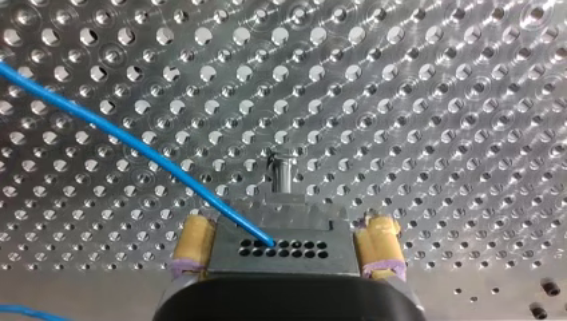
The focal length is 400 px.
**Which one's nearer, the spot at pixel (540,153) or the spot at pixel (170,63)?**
spot at pixel (170,63)

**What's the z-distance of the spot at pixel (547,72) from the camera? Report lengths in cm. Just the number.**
22.7

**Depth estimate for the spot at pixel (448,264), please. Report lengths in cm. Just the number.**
30.9

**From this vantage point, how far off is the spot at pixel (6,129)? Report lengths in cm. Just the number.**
24.4

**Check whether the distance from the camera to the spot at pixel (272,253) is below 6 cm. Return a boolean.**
False

